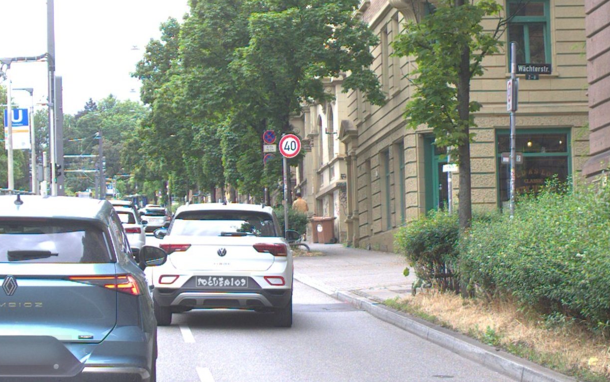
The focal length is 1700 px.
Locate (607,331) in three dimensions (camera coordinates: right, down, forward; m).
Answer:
(2.64, 1.22, 14.90)

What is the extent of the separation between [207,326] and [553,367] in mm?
7387

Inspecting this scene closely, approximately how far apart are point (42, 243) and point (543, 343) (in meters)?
7.79

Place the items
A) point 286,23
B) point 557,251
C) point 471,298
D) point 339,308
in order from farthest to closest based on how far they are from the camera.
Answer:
point 286,23 > point 339,308 > point 471,298 > point 557,251

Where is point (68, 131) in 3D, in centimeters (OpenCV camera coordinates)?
(-870, -215, 6210)

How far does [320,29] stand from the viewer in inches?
1746

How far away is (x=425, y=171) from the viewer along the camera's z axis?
43.9 meters

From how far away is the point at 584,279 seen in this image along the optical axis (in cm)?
1482

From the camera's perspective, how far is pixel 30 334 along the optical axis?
31.2ft

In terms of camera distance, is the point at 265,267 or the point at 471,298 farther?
the point at 471,298

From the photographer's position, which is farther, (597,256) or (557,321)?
(557,321)

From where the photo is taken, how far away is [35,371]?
950 cm

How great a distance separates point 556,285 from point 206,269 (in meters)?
5.49

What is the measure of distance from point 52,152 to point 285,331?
1209 inches

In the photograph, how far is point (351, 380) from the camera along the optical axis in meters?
15.0

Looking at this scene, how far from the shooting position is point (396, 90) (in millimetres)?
48497

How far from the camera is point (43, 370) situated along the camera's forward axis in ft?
31.2

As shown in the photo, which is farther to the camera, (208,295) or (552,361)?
(208,295)

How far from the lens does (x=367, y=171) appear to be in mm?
55379

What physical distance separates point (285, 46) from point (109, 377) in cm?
3382

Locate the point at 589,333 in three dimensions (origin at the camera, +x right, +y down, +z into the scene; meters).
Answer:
(2.68, 1.34, 16.10)

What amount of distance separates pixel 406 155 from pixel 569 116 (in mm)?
5270

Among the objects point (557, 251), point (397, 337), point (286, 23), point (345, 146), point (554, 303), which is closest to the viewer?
point (557, 251)
